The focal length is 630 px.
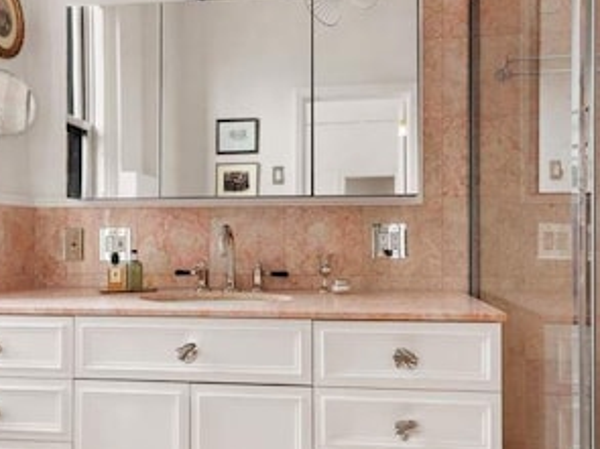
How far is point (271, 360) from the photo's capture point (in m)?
1.69

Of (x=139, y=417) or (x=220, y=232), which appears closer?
(x=139, y=417)

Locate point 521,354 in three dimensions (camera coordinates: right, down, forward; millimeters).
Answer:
(557, 328, 1586)

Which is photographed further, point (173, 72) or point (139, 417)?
point (173, 72)

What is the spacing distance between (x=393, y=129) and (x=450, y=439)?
995 millimetres

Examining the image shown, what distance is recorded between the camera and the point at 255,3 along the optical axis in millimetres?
2174

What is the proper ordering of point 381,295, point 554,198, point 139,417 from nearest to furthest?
point 554,198, point 139,417, point 381,295

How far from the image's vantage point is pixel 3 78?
2.17 metres

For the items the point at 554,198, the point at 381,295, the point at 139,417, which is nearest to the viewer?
the point at 554,198

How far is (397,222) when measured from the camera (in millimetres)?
2187

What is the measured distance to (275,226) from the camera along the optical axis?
2.26 m

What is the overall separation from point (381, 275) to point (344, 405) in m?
0.63

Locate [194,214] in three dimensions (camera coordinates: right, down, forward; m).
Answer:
(-0.39, -0.04, 2.31)

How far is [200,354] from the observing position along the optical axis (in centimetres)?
172

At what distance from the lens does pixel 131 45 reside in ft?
7.35

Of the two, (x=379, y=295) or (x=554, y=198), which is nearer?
(x=554, y=198)

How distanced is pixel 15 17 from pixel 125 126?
1.98 ft

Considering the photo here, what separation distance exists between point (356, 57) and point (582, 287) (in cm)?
118

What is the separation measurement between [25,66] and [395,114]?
142 cm

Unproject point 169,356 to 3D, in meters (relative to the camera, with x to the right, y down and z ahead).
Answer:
(-0.36, 0.37, 1.73)

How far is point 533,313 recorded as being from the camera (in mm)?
1524

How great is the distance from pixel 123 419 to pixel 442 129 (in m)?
1.38

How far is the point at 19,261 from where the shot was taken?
231 centimetres
